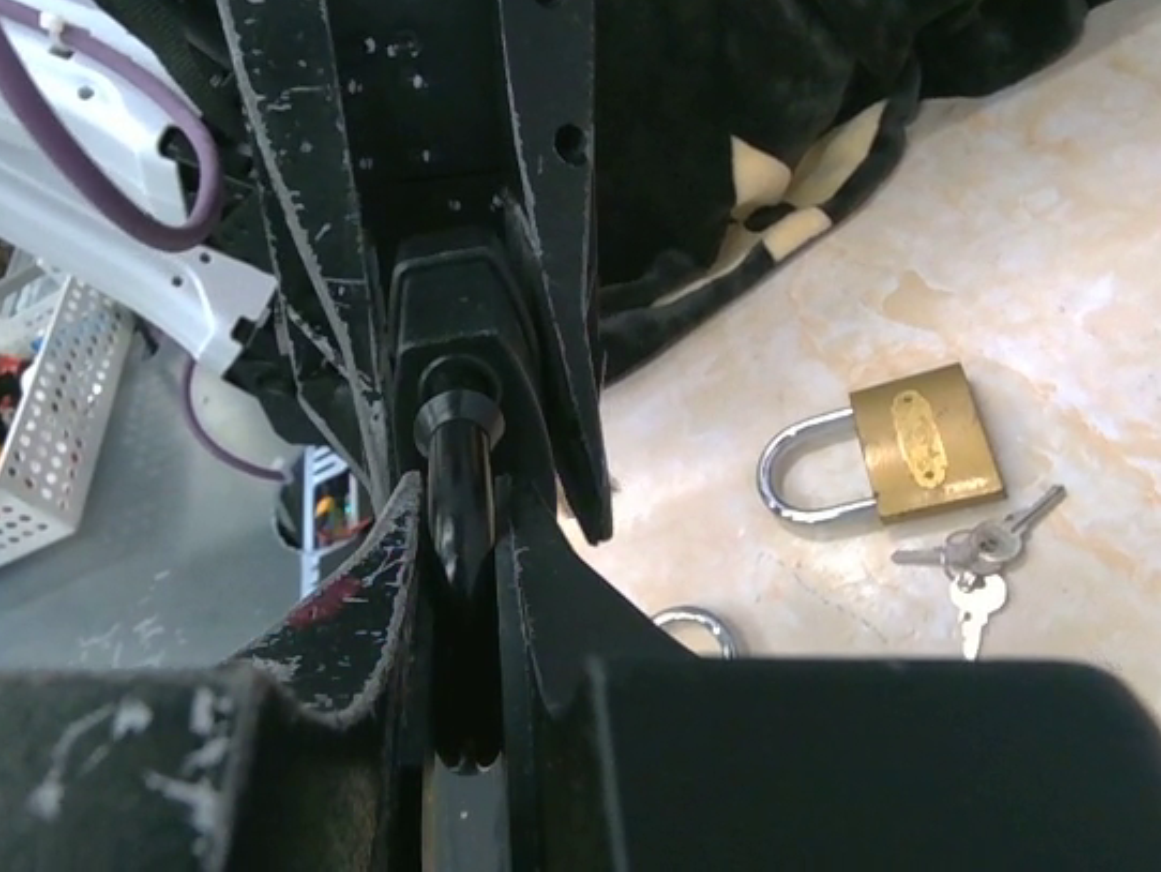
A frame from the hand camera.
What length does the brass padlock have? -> 100 mm.
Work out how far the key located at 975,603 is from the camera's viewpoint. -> 365 mm.
